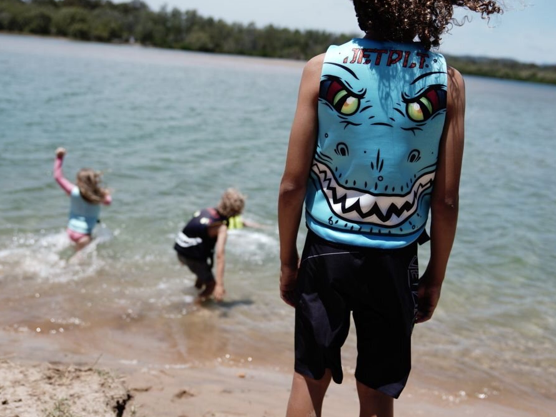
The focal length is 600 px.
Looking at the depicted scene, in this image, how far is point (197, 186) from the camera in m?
11.8

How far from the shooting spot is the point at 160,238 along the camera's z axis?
8596mm

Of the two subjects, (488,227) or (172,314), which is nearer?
(172,314)

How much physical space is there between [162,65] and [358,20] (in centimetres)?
5008

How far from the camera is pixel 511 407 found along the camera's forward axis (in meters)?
4.87

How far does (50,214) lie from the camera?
30.1 feet

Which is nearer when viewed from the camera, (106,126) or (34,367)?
(34,367)

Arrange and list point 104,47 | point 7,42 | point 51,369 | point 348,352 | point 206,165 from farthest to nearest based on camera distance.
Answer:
1. point 104,47
2. point 7,42
3. point 206,165
4. point 348,352
5. point 51,369

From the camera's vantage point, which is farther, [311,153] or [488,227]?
[488,227]

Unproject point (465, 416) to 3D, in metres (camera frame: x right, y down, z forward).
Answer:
(1.44, 1.59, 4.55)

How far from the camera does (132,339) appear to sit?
5.48 m

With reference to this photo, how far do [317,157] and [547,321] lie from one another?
5.58 meters

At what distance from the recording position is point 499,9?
7.43ft

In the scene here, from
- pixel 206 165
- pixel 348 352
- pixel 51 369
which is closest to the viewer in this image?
pixel 51 369

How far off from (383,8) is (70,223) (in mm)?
6272

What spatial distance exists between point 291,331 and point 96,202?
3.12 metres

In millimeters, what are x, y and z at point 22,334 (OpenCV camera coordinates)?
(-2243, 1102, 5343)

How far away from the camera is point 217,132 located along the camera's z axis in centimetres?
1874

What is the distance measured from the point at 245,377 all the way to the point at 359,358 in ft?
8.88

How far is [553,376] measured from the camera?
5483 mm

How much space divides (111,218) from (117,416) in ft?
20.2

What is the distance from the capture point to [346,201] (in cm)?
217

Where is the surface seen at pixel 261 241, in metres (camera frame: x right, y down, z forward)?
(-0.25, 0.48, 8.83)
